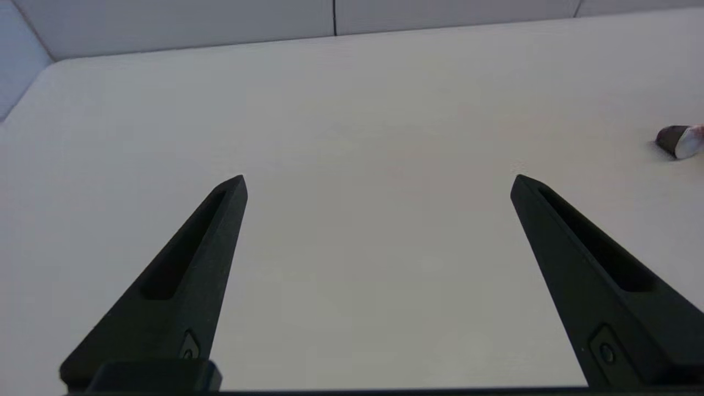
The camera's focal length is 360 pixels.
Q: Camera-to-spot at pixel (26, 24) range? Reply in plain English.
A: Depth: 462mm.
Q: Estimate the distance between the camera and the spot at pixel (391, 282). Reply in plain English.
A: I'd say 267mm.
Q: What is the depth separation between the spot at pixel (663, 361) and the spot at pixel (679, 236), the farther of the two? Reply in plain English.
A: The spot at pixel (679, 236) sits 231mm further back.
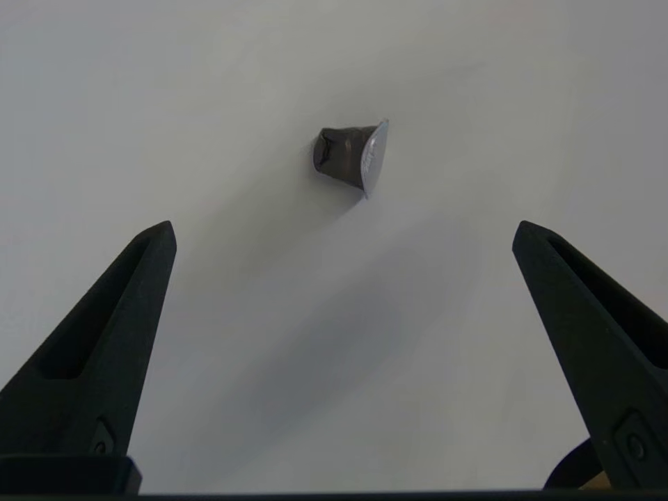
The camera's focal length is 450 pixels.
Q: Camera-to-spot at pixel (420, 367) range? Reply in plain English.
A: Depth: 247mm.
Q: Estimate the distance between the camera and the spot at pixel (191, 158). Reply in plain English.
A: I'd say 206mm.
